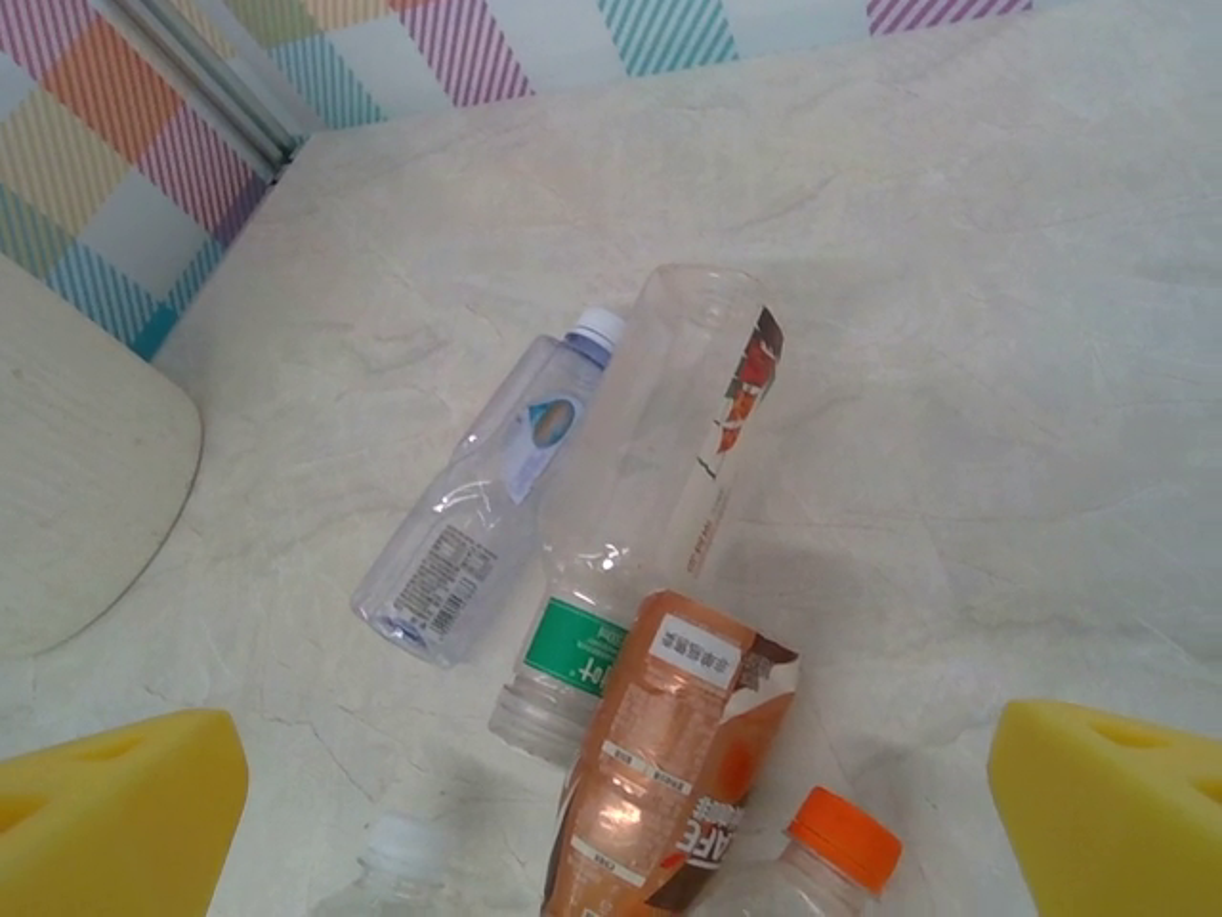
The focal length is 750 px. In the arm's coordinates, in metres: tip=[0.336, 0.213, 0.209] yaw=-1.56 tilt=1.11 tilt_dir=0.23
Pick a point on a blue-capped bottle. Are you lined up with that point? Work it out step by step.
Blue-capped bottle: at (434, 591)
Spot straight below the gripper: (833, 873)
Gap right in the image ≈ -0.144 m
Gap up in the image ≈ 0.110 m
Image right, in the arm's axes = (cos(yaw), sin(yaw)) = (cos(-1.56), sin(-1.56)) = (0.011, -1.000)
Image up, in the arm's axes = (-sin(yaw), cos(yaw)) = (1.000, 0.011)
Move = gap right × image right + gap up × image up = -0.144 × (0.011, -1.000) + 0.110 × (1.000, 0.011) = (0.108, 0.145) m
Goal = tip + move = (0.336, 0.213) + (0.108, 0.145) = (0.444, 0.358) m
Distance to move = √(0.108² + 0.145²) = 0.181 m
Lined up (within 0.02 m)? 0.181 ≥ 0.02, so no
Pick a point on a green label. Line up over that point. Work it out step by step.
Green label: at (575, 648)
Spot straight below the gripper: (833, 873)
Gap right in the image ≈ -0.079 m
Gap up in the image ≈ 0.077 m
Image right, in the arm's axes = (cos(yaw), sin(yaw)) = (cos(-1.56), sin(-1.56)) = (0.011, -1.000)
Image up, in the arm's axes = (-sin(yaw), cos(yaw)) = (1.000, 0.011)
Move = gap right × image right + gap up × image up = -0.079 × (0.011, -1.000) + 0.077 × (1.000, 0.011) = (0.076, 0.080) m
Goal = tip + move = (0.336, 0.213) + (0.076, 0.080) = (0.412, 0.293) m
Distance to move = √(0.076² + 0.080²) = 0.110 m
Lined up before the move (within 0.02 m)? 0.110 ≥ 0.02, so no
